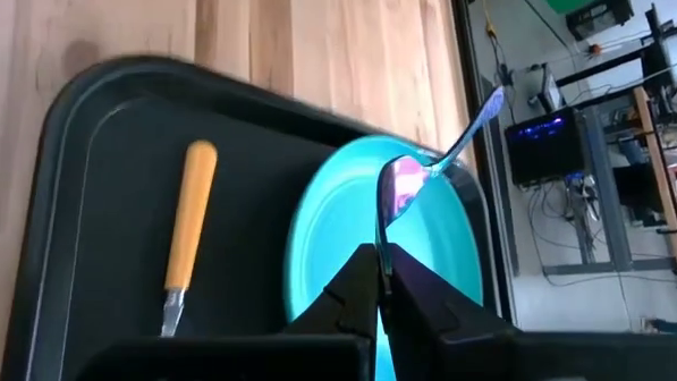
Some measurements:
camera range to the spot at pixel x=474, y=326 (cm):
6.0
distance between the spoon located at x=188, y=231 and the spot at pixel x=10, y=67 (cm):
12.6
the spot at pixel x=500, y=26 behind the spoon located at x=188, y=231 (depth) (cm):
306.0
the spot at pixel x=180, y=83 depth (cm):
24.4
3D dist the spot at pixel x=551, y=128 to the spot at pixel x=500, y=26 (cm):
118.4
